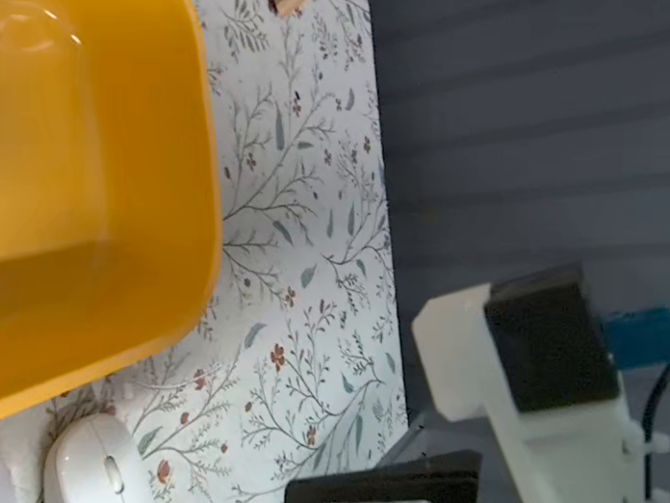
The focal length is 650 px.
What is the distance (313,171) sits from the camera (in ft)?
1.765

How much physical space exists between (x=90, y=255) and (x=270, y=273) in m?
0.189

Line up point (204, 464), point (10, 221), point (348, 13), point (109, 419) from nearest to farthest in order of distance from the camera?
point (10, 221) → point (109, 419) → point (204, 464) → point (348, 13)

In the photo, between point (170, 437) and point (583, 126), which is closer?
point (170, 437)

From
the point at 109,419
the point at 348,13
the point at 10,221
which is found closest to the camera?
the point at 10,221

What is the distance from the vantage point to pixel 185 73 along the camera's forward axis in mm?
282

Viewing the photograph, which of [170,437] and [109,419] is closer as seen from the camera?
[109,419]

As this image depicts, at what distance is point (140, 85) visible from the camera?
0.289 metres

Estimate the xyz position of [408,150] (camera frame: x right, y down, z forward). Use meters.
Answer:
(0.067, -0.099, 0.732)

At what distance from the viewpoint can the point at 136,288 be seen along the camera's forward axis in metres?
0.279

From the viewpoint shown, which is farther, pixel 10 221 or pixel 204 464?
pixel 204 464

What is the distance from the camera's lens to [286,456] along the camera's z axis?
471mm

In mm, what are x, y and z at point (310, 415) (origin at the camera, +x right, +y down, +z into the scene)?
(-24, 118, 511)

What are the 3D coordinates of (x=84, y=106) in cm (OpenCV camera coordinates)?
(-12.0, -6.6, 29.2)

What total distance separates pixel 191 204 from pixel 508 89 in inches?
18.75

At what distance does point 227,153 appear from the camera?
42.2 cm

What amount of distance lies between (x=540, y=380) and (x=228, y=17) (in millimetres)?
322

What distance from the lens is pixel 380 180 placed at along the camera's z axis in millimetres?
672

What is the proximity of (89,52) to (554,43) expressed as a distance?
0.496 m

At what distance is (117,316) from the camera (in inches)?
10.29

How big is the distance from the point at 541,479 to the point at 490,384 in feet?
0.089

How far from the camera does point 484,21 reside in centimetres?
69.2

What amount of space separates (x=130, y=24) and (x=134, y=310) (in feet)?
0.397
